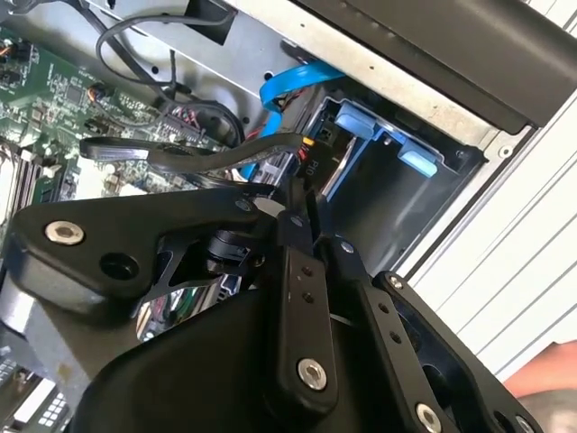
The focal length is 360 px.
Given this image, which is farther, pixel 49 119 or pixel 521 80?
pixel 49 119

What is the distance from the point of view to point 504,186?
1.015ft

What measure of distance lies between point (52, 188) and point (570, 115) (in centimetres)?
43.7

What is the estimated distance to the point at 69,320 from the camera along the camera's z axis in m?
0.066

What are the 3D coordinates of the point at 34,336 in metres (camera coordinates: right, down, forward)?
(-0.049, 0.023, 0.068)

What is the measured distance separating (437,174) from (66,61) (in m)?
0.289

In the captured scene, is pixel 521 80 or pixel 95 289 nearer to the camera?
pixel 95 289

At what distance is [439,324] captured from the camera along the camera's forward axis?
104mm

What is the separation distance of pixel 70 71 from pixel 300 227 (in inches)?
10.54

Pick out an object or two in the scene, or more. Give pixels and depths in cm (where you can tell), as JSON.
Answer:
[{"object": "disk", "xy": [313, 163], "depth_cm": 15.8}, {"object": "blue wire", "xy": [281, 87]}]

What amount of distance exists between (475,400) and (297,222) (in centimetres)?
6.9

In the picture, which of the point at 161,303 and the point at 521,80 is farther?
the point at 161,303

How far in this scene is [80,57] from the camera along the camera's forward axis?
0.939 ft

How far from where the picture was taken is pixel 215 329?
74mm

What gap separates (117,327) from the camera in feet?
0.227

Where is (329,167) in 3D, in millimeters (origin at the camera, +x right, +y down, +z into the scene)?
(19, -21, 162)

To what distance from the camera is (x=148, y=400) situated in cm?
5.6

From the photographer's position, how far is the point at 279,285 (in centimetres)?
8.6
